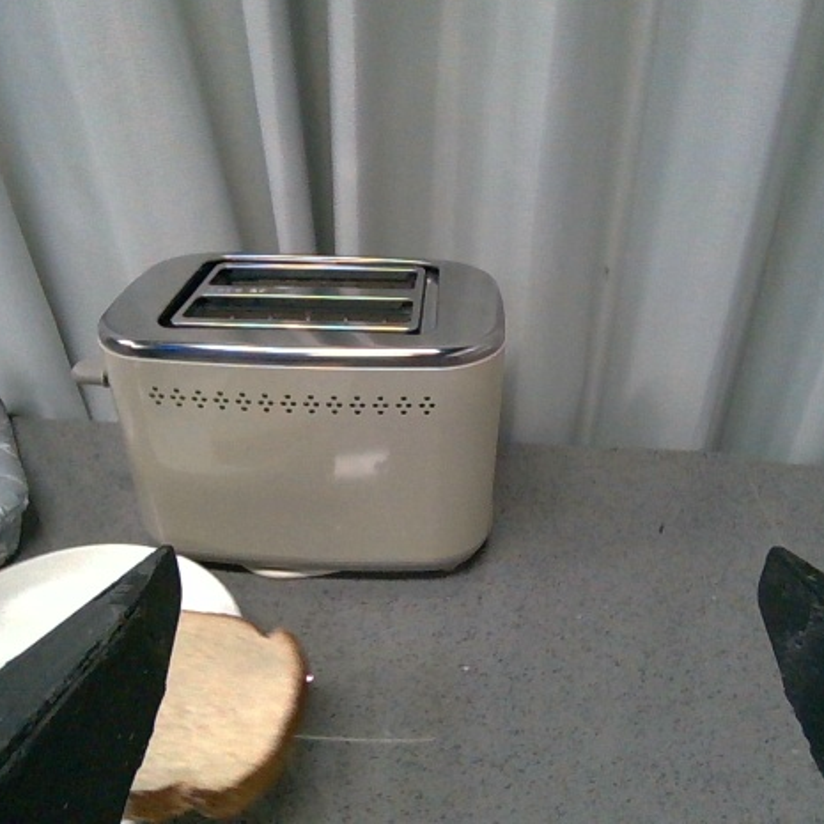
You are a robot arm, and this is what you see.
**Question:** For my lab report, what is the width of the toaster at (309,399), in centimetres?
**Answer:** 23.5 centimetres.

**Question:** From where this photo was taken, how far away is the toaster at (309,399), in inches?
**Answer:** 16.1 inches.

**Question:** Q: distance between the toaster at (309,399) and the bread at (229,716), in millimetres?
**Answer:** 173 millimetres.

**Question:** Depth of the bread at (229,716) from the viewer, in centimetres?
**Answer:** 31.6 centimetres.

